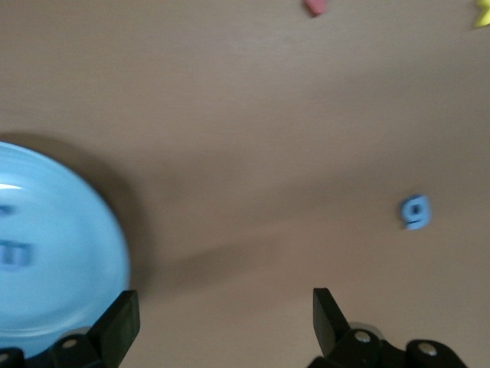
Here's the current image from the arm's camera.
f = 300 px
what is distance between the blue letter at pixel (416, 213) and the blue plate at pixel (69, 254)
Approximately 0.329 m.
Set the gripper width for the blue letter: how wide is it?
Approximately 0.032 m.
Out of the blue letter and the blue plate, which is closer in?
The blue plate.
